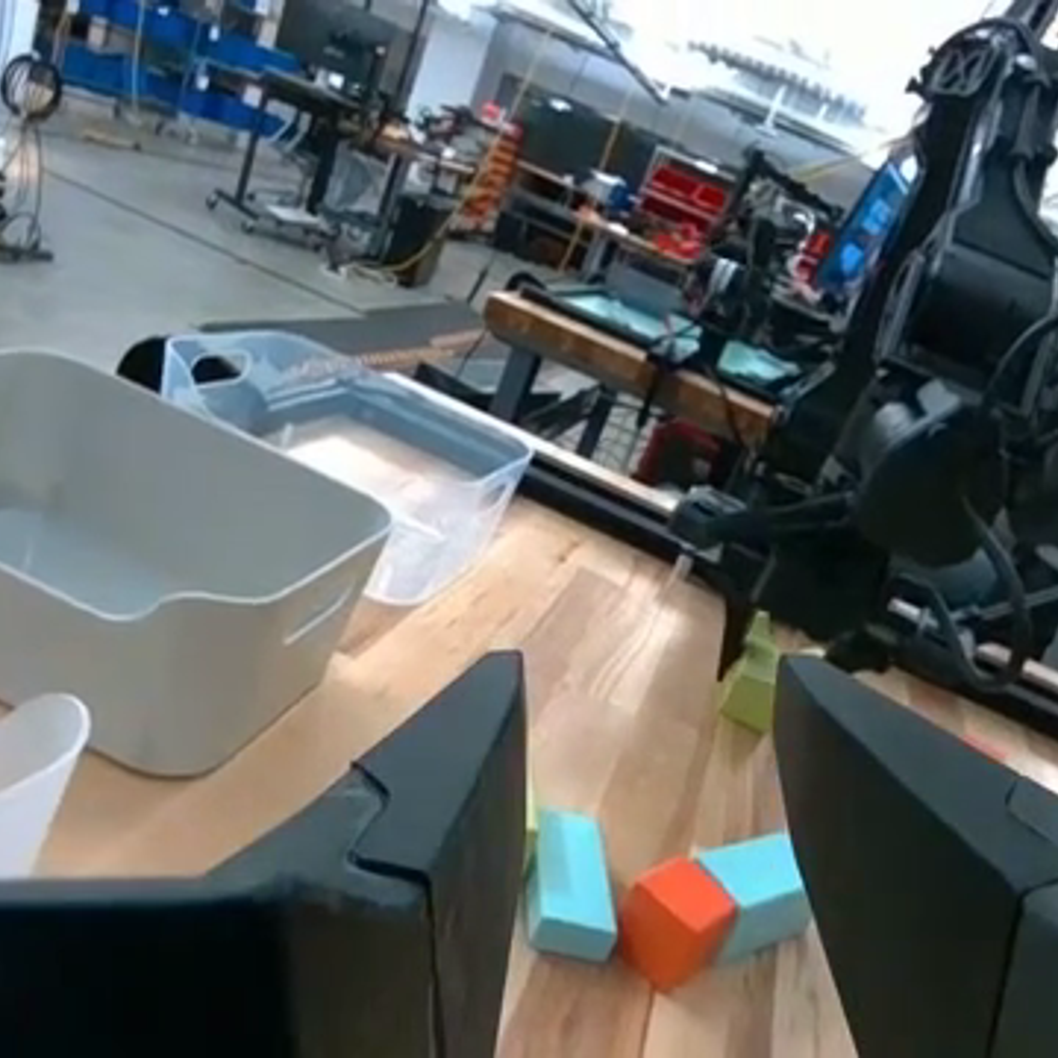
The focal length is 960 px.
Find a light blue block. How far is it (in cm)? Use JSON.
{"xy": [571, 900], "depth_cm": 34.2}
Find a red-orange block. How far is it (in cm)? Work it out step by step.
Pixel: (677, 915)
Edges: (631, 963), (717, 878)
Apparent size = √((717 - 631)² + (963 - 878)²) = 121 px
Actual size ≈ 4.4 cm
Depth = focal length × actual size / apparent size = 960 × 4.4 / 121 = 34.9 cm
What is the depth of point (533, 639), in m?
0.554
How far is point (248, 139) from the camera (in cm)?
510.9
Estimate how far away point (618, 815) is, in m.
0.425
